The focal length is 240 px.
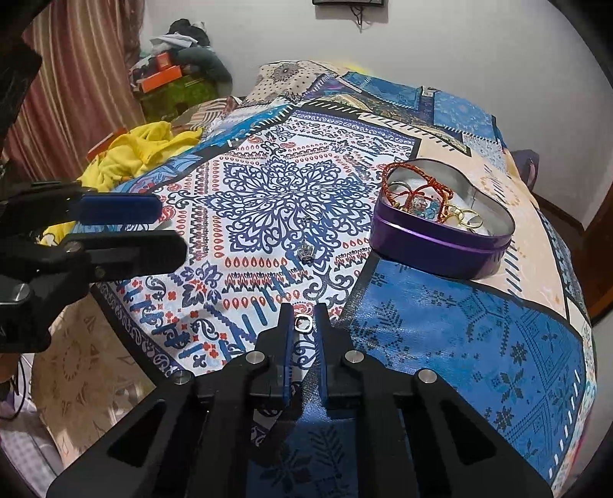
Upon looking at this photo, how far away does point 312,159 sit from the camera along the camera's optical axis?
0.745ft

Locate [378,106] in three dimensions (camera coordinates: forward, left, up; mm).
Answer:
(289, -119, 218)

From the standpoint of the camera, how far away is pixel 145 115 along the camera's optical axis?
1.308 meters

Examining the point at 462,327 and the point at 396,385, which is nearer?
the point at 396,385

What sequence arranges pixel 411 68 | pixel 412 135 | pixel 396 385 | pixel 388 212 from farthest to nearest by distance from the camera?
pixel 411 68 > pixel 412 135 > pixel 388 212 > pixel 396 385

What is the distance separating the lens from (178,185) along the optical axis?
0.170 meters

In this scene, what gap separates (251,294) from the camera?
12.8cm

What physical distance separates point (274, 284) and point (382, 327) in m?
0.064

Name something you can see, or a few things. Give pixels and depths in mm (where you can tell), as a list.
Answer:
- small square ring [304,325]
- tin [441,245]: 113 mm
- tiny stud [305,219]: 167 mm
- crown-shaped charm [307,254]: 148 mm

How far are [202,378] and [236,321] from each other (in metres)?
0.047

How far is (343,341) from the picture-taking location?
8.9 cm

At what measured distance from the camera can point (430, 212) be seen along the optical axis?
0.134 metres

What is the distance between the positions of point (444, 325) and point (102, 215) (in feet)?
0.642

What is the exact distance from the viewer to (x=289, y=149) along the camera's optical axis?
24.2cm

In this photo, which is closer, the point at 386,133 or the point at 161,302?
the point at 161,302

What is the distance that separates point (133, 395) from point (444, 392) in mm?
127

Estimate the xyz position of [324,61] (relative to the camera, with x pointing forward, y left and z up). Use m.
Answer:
(1.075, -0.159, 1.161)

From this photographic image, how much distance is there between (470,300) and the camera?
10.8 centimetres
